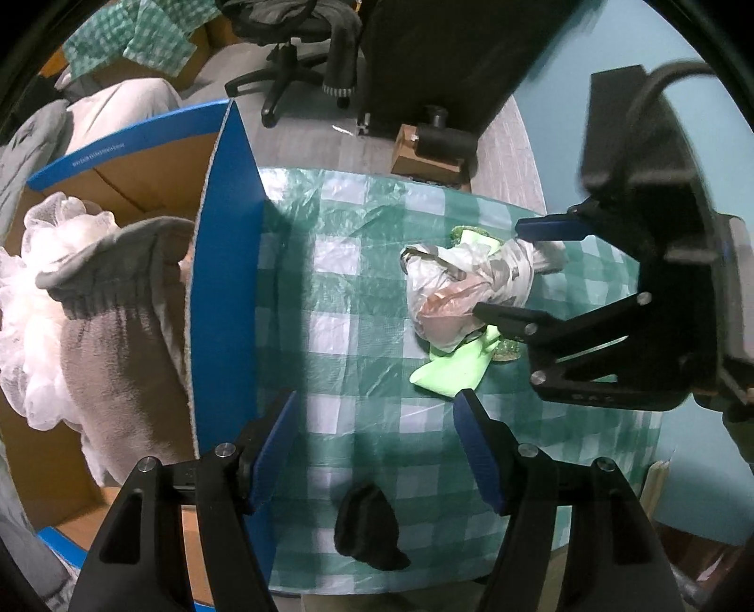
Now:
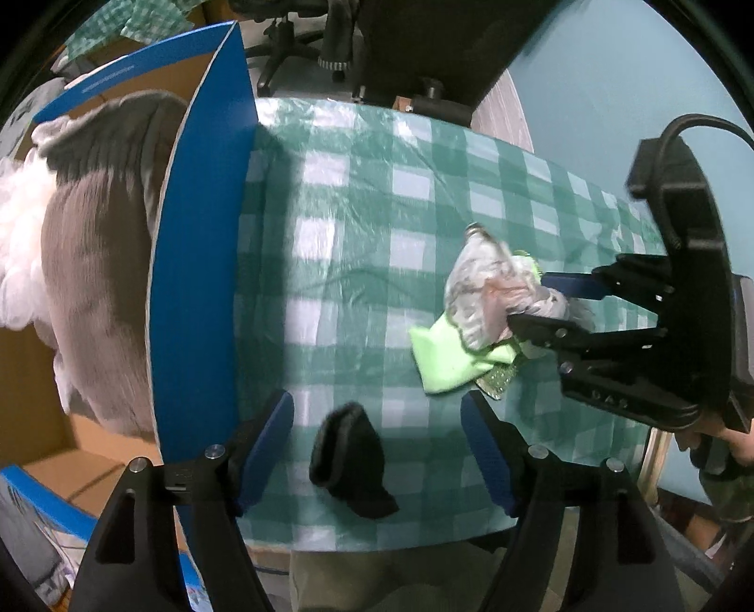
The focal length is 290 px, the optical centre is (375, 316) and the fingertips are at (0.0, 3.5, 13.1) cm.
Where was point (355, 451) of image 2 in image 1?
[374, 523]
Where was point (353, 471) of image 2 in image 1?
[373, 541]
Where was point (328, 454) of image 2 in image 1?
[352, 526]
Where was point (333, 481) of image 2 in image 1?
[357, 550]
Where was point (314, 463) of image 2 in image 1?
[339, 534]
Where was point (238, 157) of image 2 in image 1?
[250, 241]
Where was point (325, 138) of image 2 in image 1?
[334, 217]
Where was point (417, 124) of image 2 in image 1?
[429, 196]
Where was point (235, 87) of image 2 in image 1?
[241, 165]
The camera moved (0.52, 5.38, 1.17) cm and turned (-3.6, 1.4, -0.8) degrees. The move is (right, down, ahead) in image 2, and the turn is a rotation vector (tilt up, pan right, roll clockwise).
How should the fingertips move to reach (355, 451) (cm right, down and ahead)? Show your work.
Match in image 1: (374, 523)
Lens distortion: too large to triangulate
Depth by eye ≈ 16.1 cm
Right of the camera ≈ -1.2 cm
Down from the camera ≈ 8.1 cm
Offset = (right, down, depth) - fingertips = (-1.2, 8.1, 16.1) - (0.0, 3.5, 13.1) = (-1.2, 4.6, 3.0) cm
Between the fingers? no
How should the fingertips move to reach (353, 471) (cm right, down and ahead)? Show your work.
Match in image 1: (373, 541)
Lens distortion: too large to triangulate
Depth by eye ≈ 15.4 cm
Right of the camera ≈ -1.3 cm
Down from the camera ≈ 9.1 cm
Offset = (right, down, depth) - fingertips = (-1.3, 9.1, 15.4) - (0.0, 3.5, 13.1) = (-1.3, 5.6, 2.3) cm
Between the fingers? no
